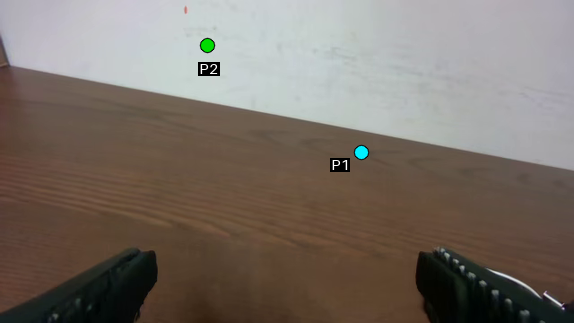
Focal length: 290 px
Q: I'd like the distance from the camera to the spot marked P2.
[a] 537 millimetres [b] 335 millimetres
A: a
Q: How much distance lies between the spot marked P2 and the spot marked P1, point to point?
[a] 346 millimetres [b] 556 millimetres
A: a
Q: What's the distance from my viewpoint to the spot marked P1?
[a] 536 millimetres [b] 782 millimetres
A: a
